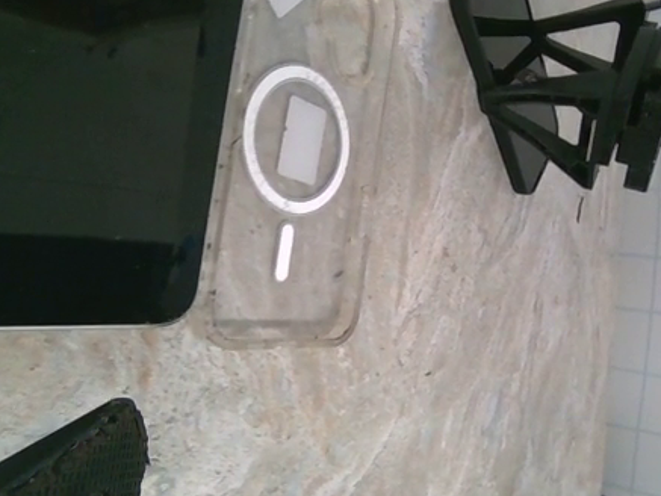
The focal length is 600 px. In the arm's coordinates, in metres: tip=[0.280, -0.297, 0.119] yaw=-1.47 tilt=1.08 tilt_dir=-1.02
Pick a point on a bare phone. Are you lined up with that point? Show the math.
Bare phone: pixel (82, 86)
Going straight down, the gripper lands at: (59, 335)
Offset right in the image ~ 0.005 m
Offset up in the image ~ 0.064 m
Image right, in the arm's axes = (cos(yaw), sin(yaw)) = (cos(-1.47), sin(-1.47)) = (0.101, -0.995)
Image up, in the arm's axes = (-sin(yaw), cos(yaw)) = (0.995, 0.101)
Move = offset right * image right + offset up * image up = 0.005 * (0.101, -0.995) + 0.064 * (0.995, 0.101) = (0.064, 0.001) m
Goal = tip + move = (0.280, -0.297) + (0.064, 0.001) = (0.344, -0.296) m
Length of the move = sqrt(0.064**2 + 0.001**2) = 0.064 m
Lined up (within 0.02 m)? 0.064 >= 0.02, so no
